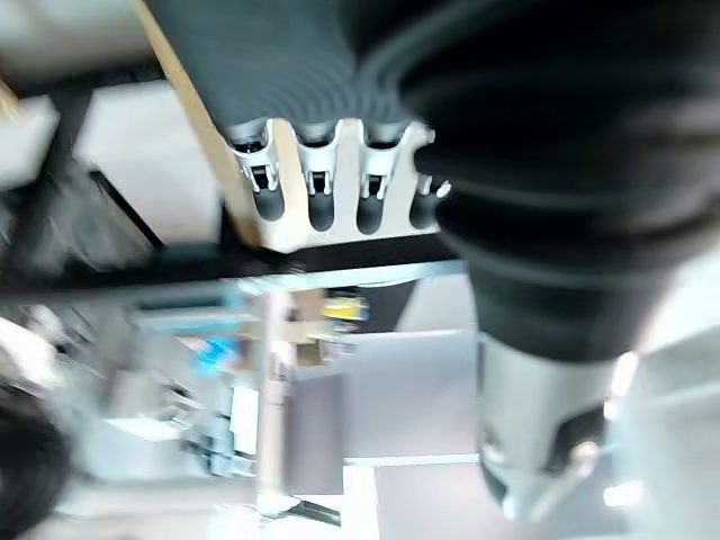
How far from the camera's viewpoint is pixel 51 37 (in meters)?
0.302

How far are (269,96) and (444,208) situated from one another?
0.118ft

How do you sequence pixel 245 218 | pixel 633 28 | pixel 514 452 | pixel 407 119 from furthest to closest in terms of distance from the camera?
pixel 245 218
pixel 514 452
pixel 407 119
pixel 633 28

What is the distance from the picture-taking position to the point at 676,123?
0.129ft

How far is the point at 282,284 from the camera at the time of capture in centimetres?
24.5

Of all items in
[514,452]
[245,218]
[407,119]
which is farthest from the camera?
[245,218]

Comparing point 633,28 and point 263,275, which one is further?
point 263,275

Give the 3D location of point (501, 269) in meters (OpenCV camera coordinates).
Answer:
(0.021, -0.003, 0.055)

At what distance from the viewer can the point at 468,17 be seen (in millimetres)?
40

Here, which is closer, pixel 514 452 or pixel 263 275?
pixel 514 452

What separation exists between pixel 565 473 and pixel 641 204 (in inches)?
2.56

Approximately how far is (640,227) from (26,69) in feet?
1.604

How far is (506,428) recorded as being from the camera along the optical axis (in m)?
0.078

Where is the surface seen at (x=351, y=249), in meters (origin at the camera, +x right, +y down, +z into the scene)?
(-0.011, -0.028, 0.244)

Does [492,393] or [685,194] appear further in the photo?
[492,393]

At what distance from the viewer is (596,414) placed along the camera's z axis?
7.0 centimetres

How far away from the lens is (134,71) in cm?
33.3

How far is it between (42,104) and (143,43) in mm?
119

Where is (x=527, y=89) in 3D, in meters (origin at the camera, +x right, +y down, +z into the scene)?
(0.019, -0.024, 0.042)

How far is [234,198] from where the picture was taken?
0.642 ft

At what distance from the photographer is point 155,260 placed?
234 mm

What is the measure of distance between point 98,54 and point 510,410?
44.3 cm
